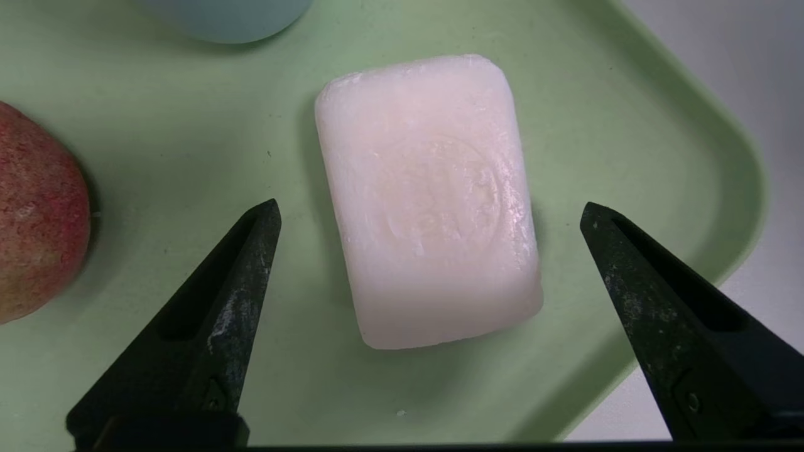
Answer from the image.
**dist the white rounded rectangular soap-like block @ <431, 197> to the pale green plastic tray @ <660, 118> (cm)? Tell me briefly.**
I'd say 9.3 cm.

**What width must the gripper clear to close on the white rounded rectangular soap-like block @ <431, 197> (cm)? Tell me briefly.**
Close to 5.8 cm.

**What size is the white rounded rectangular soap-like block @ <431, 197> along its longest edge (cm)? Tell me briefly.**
Around 8.3 cm, longest side.

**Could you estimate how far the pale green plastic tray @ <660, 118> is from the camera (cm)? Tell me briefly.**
Somewhere near 14.5 cm.

